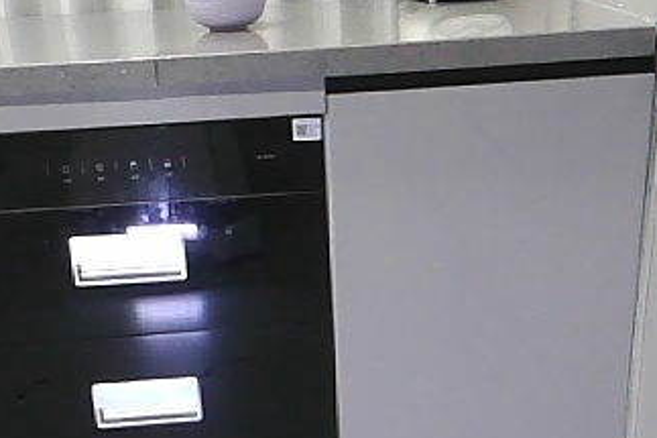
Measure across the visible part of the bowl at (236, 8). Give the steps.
Physical span ~ 11.3 cm
Opposite edges: (188, 8), (263, 8)
Apparent span = 263 - 188 = 75 px
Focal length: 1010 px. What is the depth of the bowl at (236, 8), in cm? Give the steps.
Depth = focal length * physical span / apparent span = 1010 * 11.3 / 75 = 152.2 cm
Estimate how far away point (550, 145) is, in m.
1.43
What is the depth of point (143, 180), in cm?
141.9
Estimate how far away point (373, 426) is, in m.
1.60
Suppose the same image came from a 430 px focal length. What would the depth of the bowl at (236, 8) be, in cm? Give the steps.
Depth = focal length * physical span / apparent span = 430 * 11.3 / 75 = 64.8 cm
